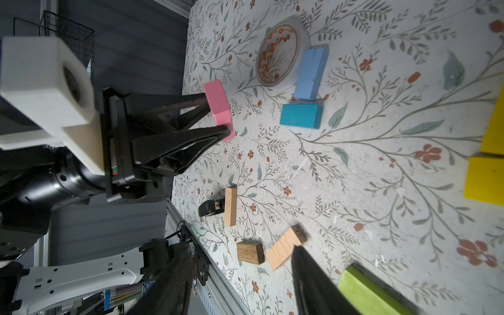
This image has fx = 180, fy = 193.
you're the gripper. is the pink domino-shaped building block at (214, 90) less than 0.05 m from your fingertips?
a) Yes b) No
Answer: b
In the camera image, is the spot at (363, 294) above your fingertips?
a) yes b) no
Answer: b
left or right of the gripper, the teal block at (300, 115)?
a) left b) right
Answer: b
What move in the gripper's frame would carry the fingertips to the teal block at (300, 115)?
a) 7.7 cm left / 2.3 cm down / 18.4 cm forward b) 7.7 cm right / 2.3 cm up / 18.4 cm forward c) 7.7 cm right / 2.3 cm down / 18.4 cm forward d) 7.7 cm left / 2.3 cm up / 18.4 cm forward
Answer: b
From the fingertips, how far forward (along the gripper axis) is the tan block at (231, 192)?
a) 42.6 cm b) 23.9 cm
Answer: b
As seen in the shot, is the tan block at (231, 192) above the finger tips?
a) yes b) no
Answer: a
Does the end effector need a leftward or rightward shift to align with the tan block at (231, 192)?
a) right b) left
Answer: b
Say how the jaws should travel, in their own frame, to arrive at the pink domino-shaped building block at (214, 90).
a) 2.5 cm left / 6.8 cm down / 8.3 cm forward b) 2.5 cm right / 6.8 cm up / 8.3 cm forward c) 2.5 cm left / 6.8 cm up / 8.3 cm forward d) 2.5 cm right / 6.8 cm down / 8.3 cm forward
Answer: c
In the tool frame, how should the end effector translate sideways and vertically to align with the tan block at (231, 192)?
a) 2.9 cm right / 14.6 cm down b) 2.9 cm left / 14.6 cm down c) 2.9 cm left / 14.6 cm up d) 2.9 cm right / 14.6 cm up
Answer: b
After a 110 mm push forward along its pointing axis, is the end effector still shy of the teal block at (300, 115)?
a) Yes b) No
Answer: a
